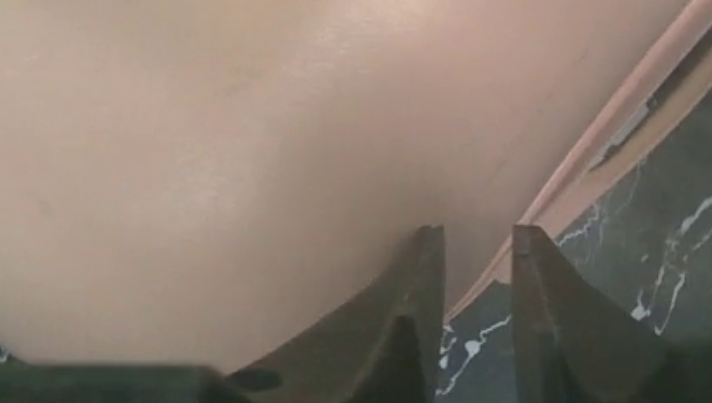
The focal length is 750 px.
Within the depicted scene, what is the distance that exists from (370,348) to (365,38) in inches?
2.79

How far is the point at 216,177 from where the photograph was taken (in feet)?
0.474

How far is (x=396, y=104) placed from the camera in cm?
14.4

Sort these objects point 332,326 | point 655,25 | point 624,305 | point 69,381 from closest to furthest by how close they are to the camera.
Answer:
point 69,381 < point 332,326 < point 655,25 < point 624,305

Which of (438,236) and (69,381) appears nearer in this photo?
(69,381)

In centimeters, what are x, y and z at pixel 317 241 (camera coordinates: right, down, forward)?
(-0.7, 0.7, 15.0)

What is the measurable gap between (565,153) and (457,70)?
0.038 metres

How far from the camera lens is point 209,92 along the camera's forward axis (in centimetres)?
14.2

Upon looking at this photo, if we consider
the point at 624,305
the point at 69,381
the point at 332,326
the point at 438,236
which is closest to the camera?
the point at 69,381

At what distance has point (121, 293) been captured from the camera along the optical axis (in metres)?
0.151

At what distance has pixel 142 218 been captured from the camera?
0.147m

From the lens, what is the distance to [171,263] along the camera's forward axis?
14.9 cm

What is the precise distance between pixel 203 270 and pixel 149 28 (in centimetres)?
4.6

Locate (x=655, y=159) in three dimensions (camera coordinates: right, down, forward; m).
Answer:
(0.146, -0.020, 0.347)

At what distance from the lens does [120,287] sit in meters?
0.151

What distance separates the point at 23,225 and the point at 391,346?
9.1 centimetres

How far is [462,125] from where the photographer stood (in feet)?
0.487

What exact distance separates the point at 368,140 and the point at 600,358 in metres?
0.077

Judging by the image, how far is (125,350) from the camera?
0.509 ft

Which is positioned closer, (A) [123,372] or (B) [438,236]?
(A) [123,372]

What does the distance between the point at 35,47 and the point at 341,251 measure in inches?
2.64

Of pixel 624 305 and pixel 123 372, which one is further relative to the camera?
pixel 624 305

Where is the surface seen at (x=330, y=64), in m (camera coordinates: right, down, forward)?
(-0.004, -0.025, 0.140)
